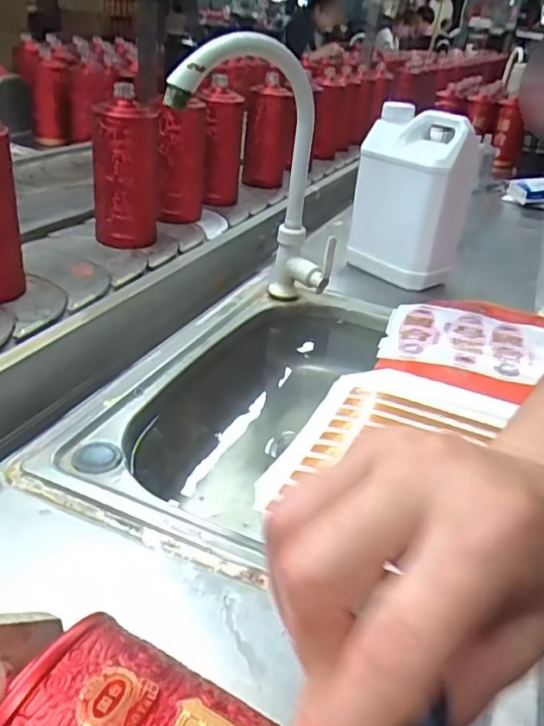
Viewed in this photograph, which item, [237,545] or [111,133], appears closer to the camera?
[237,545]

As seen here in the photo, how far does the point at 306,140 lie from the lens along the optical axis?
646 millimetres

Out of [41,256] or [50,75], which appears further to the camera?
[50,75]

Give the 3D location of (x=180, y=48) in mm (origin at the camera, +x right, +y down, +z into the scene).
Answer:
(-162, -557, 1021)

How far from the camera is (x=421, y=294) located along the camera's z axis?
2.858 feet

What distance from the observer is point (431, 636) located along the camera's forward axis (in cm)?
12.9

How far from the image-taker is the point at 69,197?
1.00 meters

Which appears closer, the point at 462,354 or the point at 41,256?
the point at 462,354

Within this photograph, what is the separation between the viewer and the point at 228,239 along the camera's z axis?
91.0cm

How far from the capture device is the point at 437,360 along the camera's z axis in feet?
2.11

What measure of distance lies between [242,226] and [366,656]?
86.3 centimetres

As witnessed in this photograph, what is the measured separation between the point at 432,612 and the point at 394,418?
0.41 m

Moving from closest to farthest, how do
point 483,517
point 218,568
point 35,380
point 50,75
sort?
point 483,517 < point 218,568 < point 35,380 < point 50,75

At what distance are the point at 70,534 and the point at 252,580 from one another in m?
0.14

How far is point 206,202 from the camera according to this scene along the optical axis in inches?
39.79

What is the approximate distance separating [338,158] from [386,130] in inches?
26.32

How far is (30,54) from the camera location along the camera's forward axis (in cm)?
150.9

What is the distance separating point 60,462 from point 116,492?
0.196 feet

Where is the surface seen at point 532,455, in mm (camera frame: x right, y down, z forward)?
(96, 34, 212)

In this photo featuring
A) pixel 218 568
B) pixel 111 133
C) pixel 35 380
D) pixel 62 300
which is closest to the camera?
pixel 218 568

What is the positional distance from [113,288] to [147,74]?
570mm

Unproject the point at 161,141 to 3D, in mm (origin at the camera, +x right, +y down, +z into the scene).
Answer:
(-163, -325, 845)

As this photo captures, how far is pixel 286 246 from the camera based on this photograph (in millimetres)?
744
